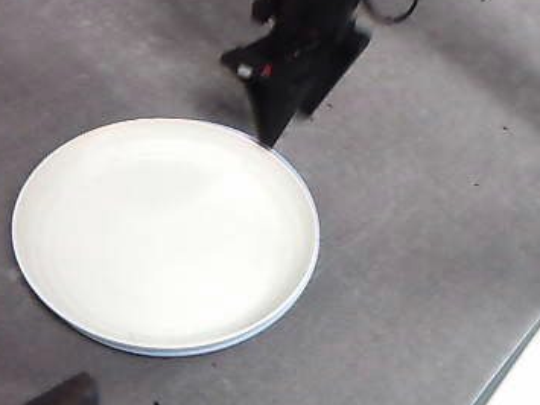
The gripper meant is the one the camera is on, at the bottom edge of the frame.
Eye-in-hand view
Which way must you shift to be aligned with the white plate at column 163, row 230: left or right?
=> left
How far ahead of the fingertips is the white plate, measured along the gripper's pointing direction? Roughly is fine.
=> ~0.37 m
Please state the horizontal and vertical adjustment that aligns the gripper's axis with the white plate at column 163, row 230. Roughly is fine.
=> 0.14 m to the left, then 0.11 m down
